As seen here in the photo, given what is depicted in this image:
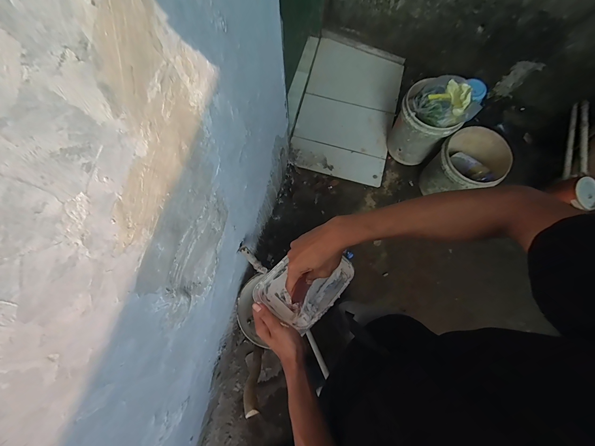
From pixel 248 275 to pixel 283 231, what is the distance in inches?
17.61

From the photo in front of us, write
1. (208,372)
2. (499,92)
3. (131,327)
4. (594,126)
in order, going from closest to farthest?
1. (131,327)
2. (208,372)
3. (594,126)
4. (499,92)

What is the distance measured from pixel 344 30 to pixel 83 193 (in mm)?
2200

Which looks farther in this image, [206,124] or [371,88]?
[371,88]

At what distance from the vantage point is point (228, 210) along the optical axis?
0.784 metres

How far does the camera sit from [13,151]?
0.724 ft

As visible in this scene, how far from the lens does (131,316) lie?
443mm

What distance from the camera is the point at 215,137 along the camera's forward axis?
0.583 metres

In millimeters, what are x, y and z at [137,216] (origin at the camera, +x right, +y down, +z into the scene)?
(-234, -10, 391)

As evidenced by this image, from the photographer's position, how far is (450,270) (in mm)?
1470

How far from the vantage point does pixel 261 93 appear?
0.826m

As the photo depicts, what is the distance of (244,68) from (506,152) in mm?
1386

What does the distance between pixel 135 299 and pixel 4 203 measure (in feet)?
0.852

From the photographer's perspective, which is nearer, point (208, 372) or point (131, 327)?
point (131, 327)

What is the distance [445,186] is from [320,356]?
1133mm

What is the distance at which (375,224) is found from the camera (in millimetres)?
375

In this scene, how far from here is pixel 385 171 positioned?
176.1 cm

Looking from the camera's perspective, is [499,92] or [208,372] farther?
[499,92]

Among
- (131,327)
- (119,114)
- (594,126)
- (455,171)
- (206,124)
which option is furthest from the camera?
(594,126)

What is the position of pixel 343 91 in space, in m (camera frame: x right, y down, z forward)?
(0.373, -1.057, 2.154)

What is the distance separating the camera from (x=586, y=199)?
147.3cm

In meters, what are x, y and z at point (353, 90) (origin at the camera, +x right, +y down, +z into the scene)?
(0.442, -1.058, 2.130)

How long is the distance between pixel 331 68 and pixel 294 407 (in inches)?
89.71
